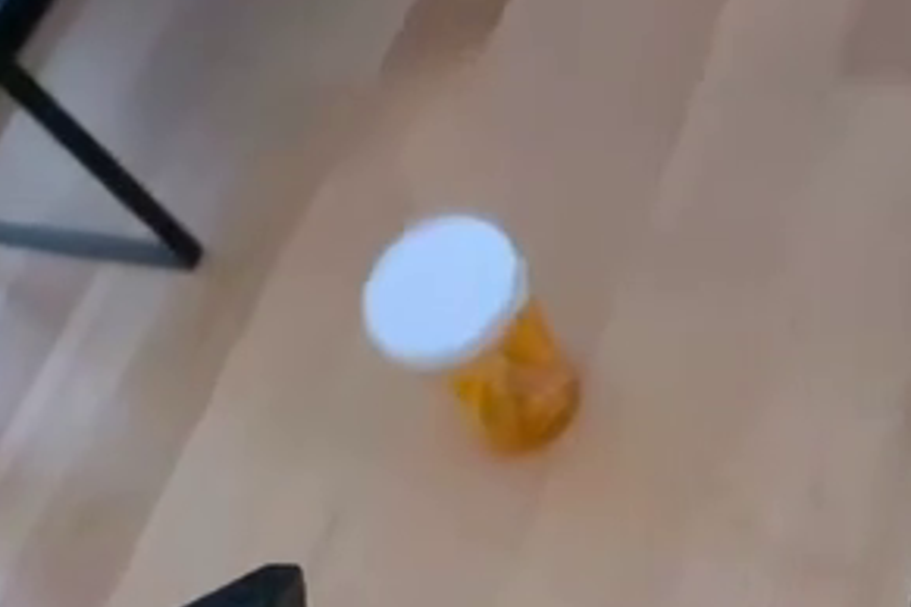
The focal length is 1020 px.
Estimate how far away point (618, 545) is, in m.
0.295
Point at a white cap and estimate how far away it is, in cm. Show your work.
Pixel: (446, 289)
Edge pixels: (384, 352), (503, 233)
Size in pixels = sqrt((503 - 384)^2 + (352 - 233)^2) = 168 px
True size ≈ 4.6 cm
Distance = focal length * true size / size in pixels = 1020 * 4.6 / 168 = 27.9 cm
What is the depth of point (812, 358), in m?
0.299
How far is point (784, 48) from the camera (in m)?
0.355
